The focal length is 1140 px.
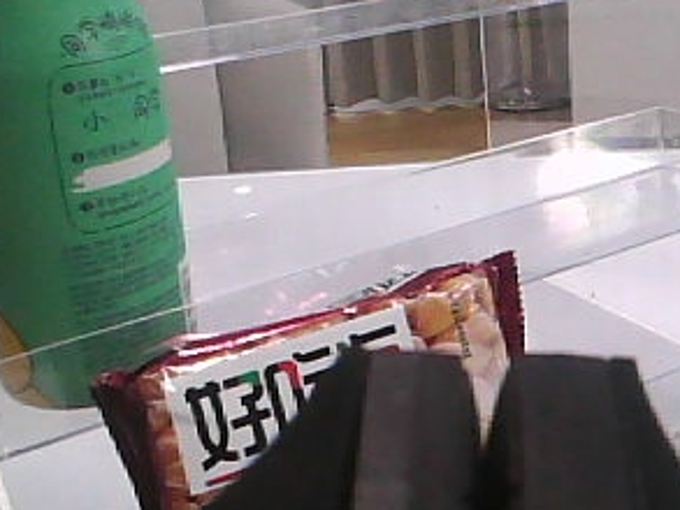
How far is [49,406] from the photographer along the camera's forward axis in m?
0.374

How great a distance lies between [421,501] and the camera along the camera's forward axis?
90 mm

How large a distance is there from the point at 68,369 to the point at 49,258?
0.034 m

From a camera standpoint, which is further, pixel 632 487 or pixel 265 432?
pixel 265 432

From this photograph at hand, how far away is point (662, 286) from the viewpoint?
2.132 feet

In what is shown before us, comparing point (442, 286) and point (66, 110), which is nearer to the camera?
point (66, 110)

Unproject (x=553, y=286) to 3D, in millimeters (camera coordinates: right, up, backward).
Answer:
(126, -19, -670)

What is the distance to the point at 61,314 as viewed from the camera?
0.366 metres

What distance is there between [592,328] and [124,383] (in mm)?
335

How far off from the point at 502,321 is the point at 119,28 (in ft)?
0.505

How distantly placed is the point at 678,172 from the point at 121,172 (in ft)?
0.786

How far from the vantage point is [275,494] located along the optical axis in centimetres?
8.9

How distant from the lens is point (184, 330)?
372mm

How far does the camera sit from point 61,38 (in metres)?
0.342

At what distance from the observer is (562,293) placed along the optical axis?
65.7 cm

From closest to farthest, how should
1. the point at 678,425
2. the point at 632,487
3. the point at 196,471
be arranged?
1. the point at 632,487
2. the point at 196,471
3. the point at 678,425

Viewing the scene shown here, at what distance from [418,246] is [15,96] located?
0.466 feet

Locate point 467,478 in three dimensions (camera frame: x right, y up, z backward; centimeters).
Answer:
(1.1, -1.8, -9.5)

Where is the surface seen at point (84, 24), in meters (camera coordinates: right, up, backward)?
(-0.074, 0.068, -0.344)

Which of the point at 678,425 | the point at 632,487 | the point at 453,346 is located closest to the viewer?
the point at 632,487

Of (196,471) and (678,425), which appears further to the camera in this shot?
(678,425)

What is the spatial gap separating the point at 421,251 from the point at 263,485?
1.038ft

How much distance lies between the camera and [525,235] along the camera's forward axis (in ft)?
1.438
